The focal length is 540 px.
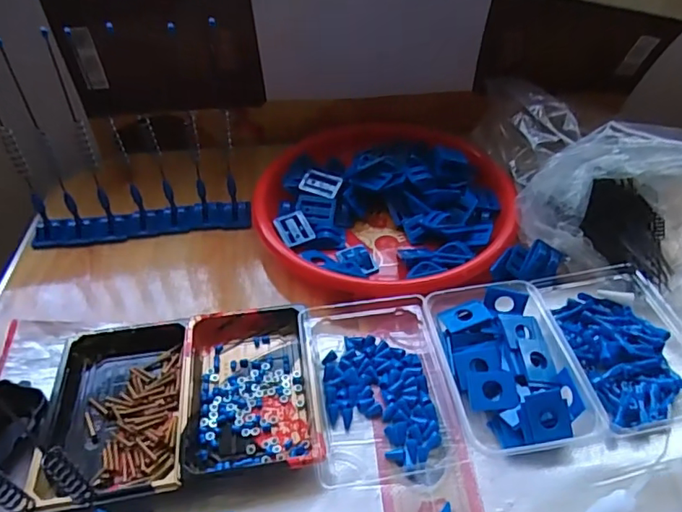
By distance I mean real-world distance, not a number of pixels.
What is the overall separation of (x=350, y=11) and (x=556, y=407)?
0.551 meters

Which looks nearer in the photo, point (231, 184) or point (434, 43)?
point (231, 184)

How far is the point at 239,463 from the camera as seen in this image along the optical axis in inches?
17.33

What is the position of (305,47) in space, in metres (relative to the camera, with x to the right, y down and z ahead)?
(-0.046, -0.276, 0.726)

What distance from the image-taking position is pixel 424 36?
28.92 inches

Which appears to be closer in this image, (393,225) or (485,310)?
(485,310)

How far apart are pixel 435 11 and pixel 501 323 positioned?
0.447 m

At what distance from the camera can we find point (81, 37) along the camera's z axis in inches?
26.47

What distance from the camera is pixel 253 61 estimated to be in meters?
0.716

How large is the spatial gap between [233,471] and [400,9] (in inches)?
23.43

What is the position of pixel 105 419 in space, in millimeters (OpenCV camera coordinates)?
(-197, 137, 472)

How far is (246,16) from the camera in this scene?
67.4 cm

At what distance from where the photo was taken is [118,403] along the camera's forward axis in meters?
0.482

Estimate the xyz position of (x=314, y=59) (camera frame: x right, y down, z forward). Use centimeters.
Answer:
(-3.5, -26.5, 73.9)

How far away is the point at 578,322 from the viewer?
20.34 inches

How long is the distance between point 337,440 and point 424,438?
0.236ft

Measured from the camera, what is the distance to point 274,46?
0.709 m

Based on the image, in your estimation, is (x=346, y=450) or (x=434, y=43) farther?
(x=434, y=43)

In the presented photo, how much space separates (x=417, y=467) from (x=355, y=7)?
1.869 ft

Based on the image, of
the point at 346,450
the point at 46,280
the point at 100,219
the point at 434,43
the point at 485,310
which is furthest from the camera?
the point at 434,43

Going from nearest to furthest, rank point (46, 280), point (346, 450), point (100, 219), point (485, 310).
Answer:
point (346, 450) < point (485, 310) < point (46, 280) < point (100, 219)

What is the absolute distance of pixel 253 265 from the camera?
0.613m

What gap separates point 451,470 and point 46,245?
510 millimetres
